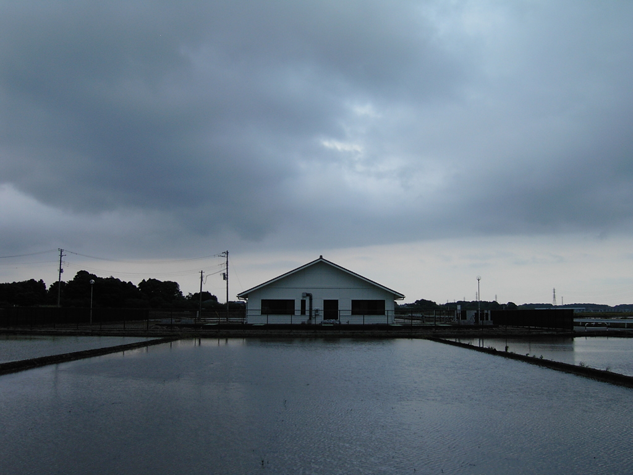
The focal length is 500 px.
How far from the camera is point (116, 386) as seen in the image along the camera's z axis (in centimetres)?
1053

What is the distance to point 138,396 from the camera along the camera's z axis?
9.41 meters

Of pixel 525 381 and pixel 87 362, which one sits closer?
pixel 525 381

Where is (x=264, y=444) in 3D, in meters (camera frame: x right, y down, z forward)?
(-0.67, 2.68, 6.52)

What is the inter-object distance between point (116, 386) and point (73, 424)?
315cm

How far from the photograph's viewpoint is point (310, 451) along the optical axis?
248 inches

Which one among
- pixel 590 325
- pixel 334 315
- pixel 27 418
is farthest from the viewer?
pixel 590 325

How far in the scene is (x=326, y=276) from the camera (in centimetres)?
3409

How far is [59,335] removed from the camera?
26156mm

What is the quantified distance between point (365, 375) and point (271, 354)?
17.6 feet

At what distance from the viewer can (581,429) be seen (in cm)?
743

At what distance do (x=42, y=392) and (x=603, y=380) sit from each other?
1235 centimetres

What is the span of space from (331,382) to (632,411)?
5.67 metres

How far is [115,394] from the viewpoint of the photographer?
955 centimetres

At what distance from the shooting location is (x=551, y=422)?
7.80 meters

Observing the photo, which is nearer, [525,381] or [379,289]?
[525,381]

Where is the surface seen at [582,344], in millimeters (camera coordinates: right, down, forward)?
(12525, 5019, 23688)

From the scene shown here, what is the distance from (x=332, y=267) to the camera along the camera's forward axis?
34.2m

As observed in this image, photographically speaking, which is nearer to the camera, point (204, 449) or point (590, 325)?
point (204, 449)

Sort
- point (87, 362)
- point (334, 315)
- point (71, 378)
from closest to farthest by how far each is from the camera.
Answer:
point (71, 378)
point (87, 362)
point (334, 315)

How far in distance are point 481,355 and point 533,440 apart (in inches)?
446

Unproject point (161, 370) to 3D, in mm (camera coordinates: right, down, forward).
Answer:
(-3940, 3389, 12805)

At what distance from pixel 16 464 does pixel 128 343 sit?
15.7m
